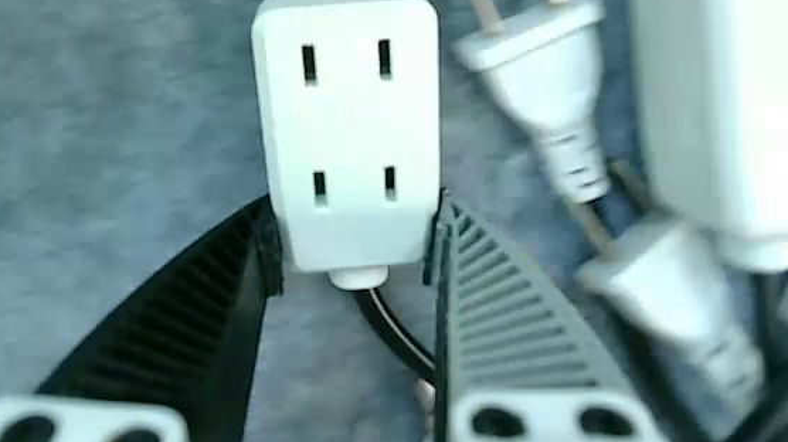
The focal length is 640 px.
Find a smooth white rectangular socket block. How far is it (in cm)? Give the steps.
Position in the image: (347, 122)
Edge pixels: (264, 144), (438, 132)
Size in the image = √((438 - 264)² + (144 - 132)²) = 174 px
True size ≈ 3.2 cm
Distance = focal length × true size / size in the image = 640 × 3.2 / 174 = 11.8 cm
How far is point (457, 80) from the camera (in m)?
0.14
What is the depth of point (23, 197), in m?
0.14
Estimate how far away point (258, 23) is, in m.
0.11
